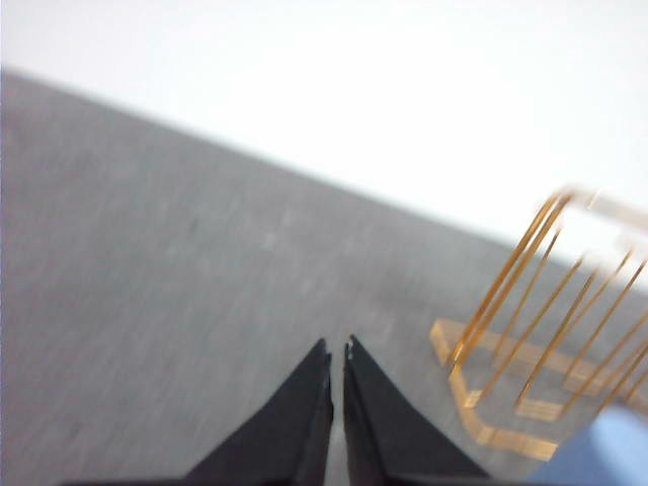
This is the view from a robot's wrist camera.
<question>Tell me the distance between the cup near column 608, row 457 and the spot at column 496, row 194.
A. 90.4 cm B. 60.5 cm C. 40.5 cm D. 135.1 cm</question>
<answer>B</answer>
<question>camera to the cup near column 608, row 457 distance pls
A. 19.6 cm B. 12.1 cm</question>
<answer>A</answer>
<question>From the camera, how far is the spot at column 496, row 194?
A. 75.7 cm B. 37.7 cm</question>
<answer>A</answer>
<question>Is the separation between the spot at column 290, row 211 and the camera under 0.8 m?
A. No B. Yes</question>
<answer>B</answer>
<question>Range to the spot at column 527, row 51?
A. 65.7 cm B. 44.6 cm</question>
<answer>A</answer>
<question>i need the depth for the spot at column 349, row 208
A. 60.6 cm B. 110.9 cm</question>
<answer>A</answer>
